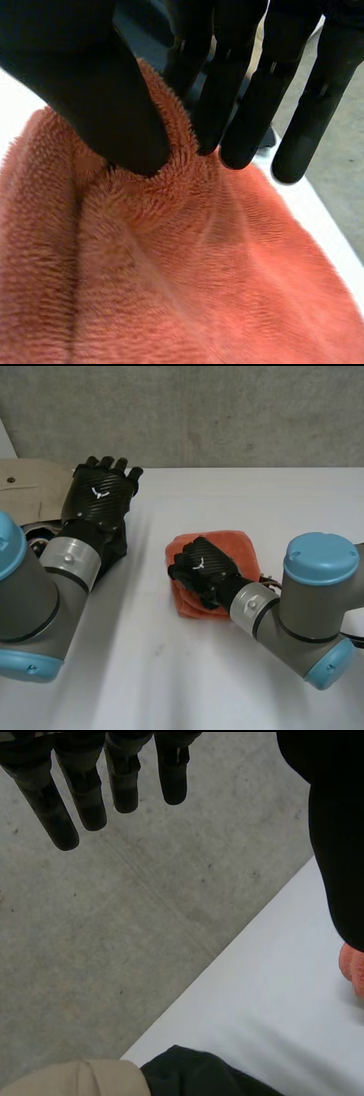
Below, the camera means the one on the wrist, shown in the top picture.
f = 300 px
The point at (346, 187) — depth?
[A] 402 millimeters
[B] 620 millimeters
B

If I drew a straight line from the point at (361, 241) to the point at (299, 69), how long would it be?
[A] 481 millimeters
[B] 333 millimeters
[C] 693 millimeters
A

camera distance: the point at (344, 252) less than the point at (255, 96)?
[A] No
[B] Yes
A

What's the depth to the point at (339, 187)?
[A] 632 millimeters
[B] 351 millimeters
A

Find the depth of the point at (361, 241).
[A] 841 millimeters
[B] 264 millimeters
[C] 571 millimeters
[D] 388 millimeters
C

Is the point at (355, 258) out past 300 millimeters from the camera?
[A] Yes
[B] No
A

